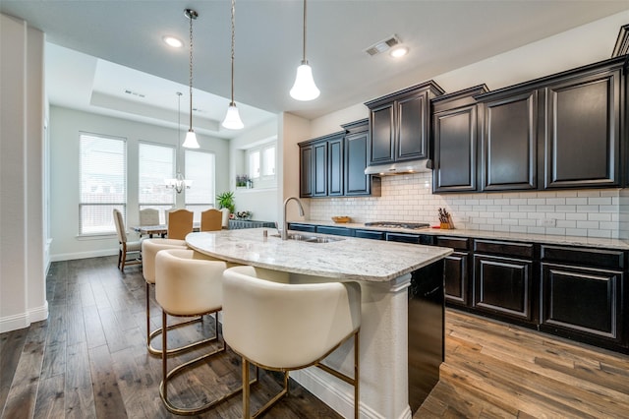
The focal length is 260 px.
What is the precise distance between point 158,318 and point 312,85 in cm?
284

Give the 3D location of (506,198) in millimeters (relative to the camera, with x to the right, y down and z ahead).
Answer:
(2234, -131, 2990)

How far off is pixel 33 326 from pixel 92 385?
5.10 ft

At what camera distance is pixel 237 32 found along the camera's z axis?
269cm

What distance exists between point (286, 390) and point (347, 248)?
99cm

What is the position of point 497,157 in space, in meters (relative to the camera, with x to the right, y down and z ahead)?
(1.99, -0.56, 2.79)

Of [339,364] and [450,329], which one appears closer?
[339,364]

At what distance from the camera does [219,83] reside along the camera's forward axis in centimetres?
381

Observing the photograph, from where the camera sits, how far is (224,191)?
7.88m

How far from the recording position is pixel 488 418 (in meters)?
1.45

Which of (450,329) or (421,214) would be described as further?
(421,214)

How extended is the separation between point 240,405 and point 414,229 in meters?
2.53

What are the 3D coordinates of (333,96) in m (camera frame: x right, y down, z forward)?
(0.32, -1.87, 4.28)

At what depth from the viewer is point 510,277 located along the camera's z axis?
8.22 ft

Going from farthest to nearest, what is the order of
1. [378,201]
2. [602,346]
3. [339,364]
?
[378,201] > [602,346] > [339,364]

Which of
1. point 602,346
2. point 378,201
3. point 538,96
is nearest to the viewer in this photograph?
point 602,346

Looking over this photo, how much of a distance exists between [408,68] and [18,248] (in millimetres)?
4793

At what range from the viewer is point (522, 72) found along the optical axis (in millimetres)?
2939

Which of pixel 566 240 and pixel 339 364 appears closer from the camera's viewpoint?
pixel 339 364

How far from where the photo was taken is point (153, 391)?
1.67 m

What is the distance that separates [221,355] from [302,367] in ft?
4.58

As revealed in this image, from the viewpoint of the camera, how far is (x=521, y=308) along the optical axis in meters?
2.46

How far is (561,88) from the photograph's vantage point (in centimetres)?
242
